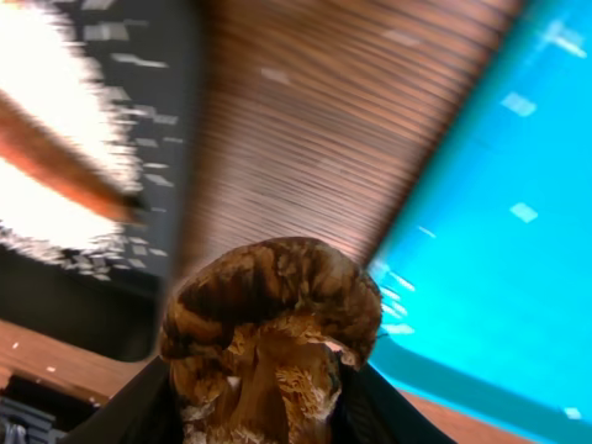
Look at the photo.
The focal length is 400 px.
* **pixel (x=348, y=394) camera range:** 7.7 cm
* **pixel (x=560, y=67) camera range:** 14.3 cm
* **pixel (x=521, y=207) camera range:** 17.1 cm
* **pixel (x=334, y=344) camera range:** 7.4 cm
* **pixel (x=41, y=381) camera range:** 31.0 cm
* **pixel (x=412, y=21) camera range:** 14.3 cm
